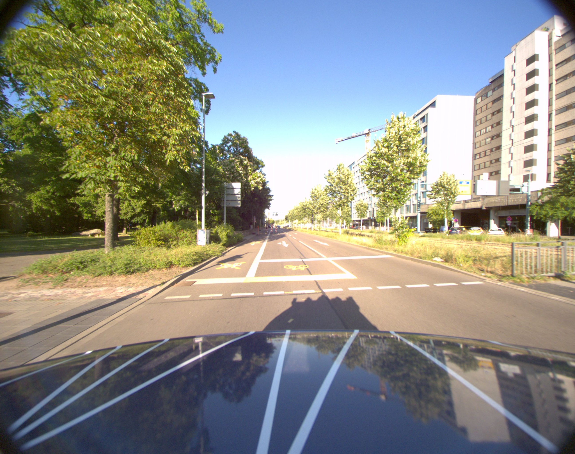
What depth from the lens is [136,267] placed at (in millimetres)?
6274

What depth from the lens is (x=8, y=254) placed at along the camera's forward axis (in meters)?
11.5

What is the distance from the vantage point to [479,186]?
25.5 m

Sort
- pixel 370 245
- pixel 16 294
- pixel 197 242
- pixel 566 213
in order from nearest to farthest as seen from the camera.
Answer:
pixel 16 294 → pixel 197 242 → pixel 370 245 → pixel 566 213

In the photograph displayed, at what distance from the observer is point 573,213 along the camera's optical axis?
21.8 m

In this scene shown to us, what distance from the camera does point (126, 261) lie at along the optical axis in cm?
659

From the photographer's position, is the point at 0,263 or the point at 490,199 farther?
the point at 490,199

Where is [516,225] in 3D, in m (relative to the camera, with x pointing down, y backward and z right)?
(-0.75, -37.90, 42.87)

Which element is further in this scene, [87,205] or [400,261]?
[87,205]

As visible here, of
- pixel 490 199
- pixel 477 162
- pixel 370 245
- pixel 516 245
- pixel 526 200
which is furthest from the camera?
pixel 477 162

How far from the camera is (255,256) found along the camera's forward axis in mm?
10937

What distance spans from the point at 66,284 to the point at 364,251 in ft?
40.1

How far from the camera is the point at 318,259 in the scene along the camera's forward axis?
960 cm

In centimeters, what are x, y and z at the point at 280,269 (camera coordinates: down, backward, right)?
(152, -755, -32)

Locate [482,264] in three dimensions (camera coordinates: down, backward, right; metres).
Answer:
(1.15, -6.67, 6.39)

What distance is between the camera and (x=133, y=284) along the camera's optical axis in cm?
561

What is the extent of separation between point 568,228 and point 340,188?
37.3 m

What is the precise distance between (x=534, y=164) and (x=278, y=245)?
53.1 m

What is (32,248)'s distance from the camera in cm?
1417

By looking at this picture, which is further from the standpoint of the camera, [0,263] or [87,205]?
[87,205]

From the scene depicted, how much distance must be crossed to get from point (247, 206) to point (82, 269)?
24840mm

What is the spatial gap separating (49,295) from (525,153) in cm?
6325

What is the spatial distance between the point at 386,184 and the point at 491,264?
19.4 ft
